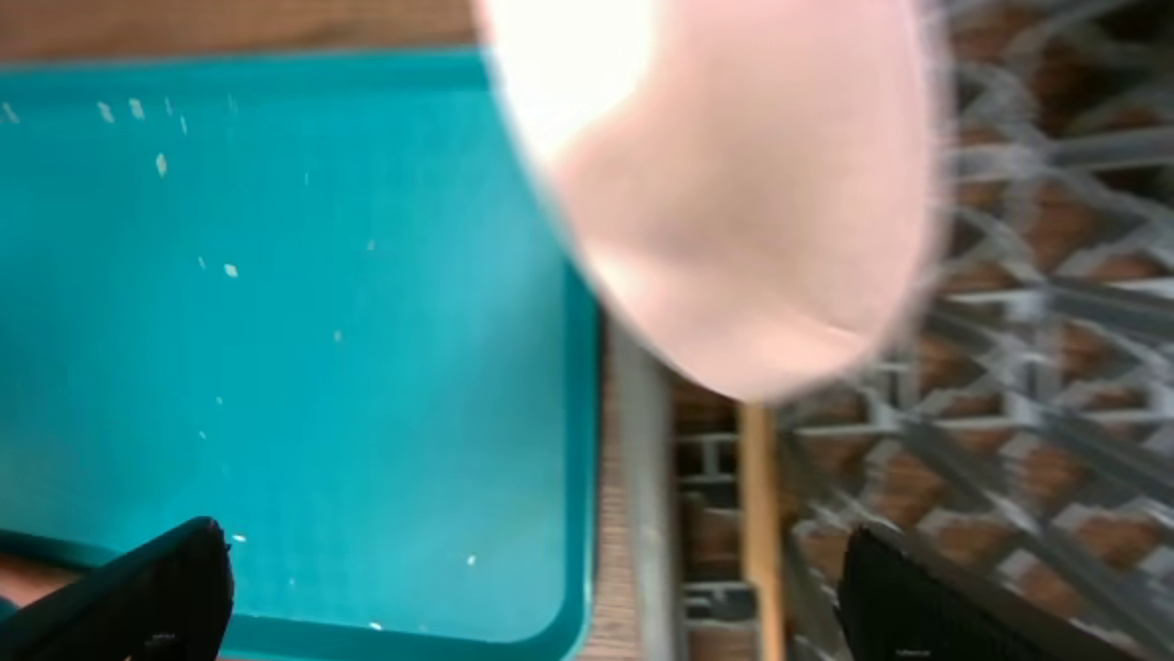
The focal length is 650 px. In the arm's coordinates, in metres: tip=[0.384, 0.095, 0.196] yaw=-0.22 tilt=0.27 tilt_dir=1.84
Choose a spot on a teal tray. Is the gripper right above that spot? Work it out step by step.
Teal tray: pixel (250, 312)
Spot straight below the gripper: (593, 312)
Error right in the picture ≈ -0.170 m
Error up in the picture ≈ -0.007 m
Picture right, in the arm's axes = (cos(yaw), sin(yaw)) = (cos(-0.22), sin(-0.22)) = (0.976, -0.218)
Picture up, in the arm's axes = (-sin(yaw), cos(yaw)) = (0.218, 0.976)
Move = error right × picture right + error up × picture up = -0.170 × (0.976, -0.218) + (-0.007) × (0.218, 0.976) = (-0.167, 0.030) m
Goal = tip + move = (0.384, 0.095) + (-0.167, 0.030) = (0.217, 0.125) m
Distance to move = √((-0.167)² + 0.030²) = 0.170 m
Lined up (within 0.02 m)? 0.170 ≥ 0.02, so no
